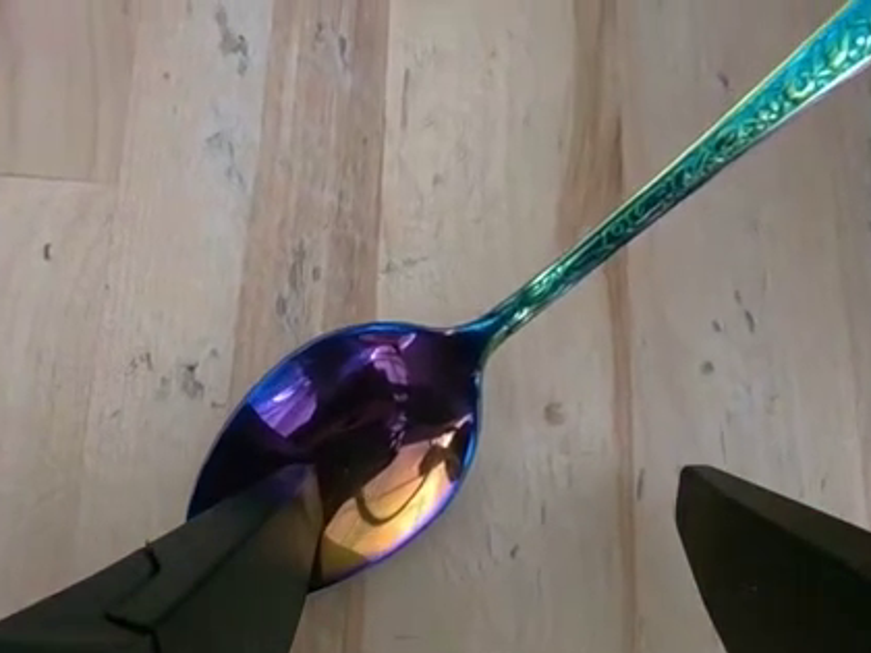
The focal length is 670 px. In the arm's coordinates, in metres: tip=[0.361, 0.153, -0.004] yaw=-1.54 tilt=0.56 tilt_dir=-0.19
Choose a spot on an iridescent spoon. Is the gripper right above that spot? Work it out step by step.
Iridescent spoon: at (363, 407)
Going straight down, the gripper lands at: (483, 492)
Offset right in the picture ≈ -0.022 m
Offset up in the picture ≈ 0.012 m
Picture right, in the arm's axes = (cos(yaw), sin(yaw)) = (cos(-1.54), sin(-1.54)) = (0.031, -1.000)
Picture up, in the arm's axes = (-sin(yaw), cos(yaw)) = (1.000, 0.031)
Move = offset right × picture right + offset up × picture up = -0.022 × (0.031, -1.000) + 0.012 × (1.000, 0.031) = (0.011, 0.022) m
Goal = tip + move = (0.361, 0.153) + (0.011, 0.022) = (0.372, 0.175) m
Length of the move = √(0.011² + 0.022²) = 0.025 m
Lined up (within 0.02 m)? 0.025 ≥ 0.02, so no
